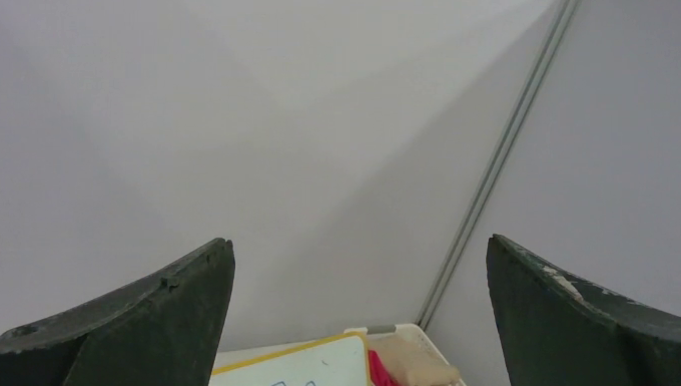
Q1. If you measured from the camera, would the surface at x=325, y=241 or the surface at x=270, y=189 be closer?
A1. the surface at x=270, y=189

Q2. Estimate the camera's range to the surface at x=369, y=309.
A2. 1.069 metres

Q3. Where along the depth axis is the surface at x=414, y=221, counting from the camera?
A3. 0.996 metres

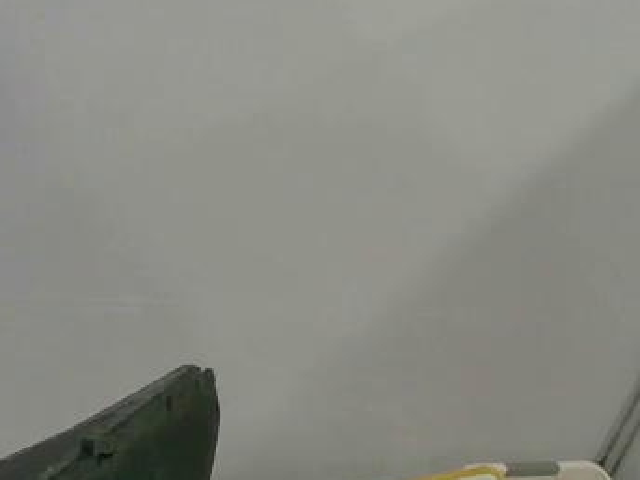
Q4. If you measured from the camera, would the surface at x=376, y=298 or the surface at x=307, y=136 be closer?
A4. the surface at x=307, y=136

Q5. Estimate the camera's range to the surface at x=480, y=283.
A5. 0.888 metres

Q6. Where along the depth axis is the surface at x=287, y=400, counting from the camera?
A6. 0.880 metres

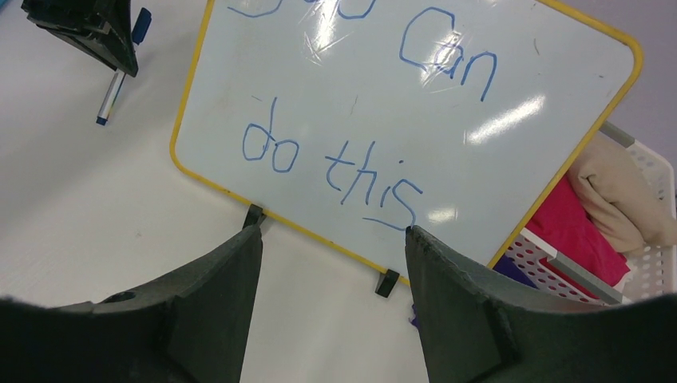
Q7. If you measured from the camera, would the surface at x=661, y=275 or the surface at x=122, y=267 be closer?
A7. the surface at x=122, y=267

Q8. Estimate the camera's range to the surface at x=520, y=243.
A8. 0.396 metres

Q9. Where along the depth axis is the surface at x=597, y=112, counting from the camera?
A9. 0.279 metres

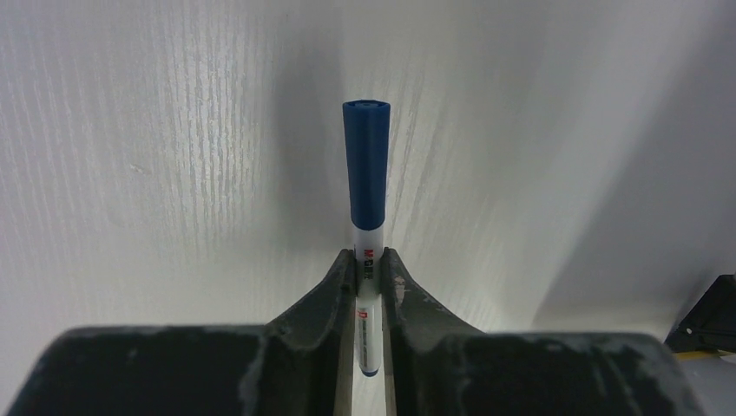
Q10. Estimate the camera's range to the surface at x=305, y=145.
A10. 0.131 metres

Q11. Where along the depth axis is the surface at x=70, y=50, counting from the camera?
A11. 0.106 metres

